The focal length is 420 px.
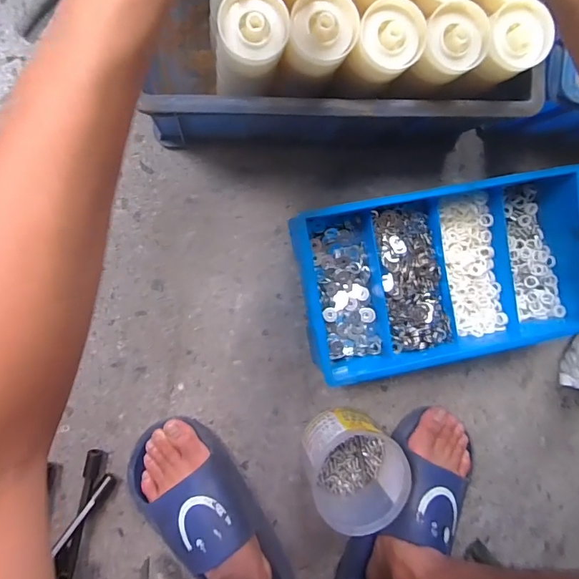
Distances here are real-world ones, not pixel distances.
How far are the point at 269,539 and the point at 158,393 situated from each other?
0.771 ft

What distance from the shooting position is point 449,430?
0.563 metres

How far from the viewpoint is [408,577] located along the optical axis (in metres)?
0.484

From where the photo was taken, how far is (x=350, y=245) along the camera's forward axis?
521 mm

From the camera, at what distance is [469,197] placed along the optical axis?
0.521 metres

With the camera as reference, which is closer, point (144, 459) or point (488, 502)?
point (144, 459)

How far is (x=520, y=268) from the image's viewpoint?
1.852 feet

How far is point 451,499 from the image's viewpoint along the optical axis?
0.534m

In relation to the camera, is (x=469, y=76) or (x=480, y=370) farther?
(x=480, y=370)

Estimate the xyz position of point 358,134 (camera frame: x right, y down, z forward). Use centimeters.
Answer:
(8.5, -19.2, 50.8)

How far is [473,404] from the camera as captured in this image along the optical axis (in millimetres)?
600

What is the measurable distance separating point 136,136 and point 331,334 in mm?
340

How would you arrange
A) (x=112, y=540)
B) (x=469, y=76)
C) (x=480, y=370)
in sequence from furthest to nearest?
(x=480, y=370) > (x=112, y=540) > (x=469, y=76)

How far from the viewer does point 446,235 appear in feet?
1.721

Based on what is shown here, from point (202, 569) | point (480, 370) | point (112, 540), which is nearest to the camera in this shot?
point (202, 569)

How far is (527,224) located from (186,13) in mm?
509

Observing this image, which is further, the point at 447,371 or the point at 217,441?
the point at 447,371

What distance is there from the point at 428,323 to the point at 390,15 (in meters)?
0.333

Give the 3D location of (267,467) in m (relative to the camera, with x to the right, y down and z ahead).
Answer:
(-0.030, 0.234, 0.560)

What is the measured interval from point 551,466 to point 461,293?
31.1cm

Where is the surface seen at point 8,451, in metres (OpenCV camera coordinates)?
(-0.113, 0.065, 0.165)

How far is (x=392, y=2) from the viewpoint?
35.0cm

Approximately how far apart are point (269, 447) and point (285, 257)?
0.824ft
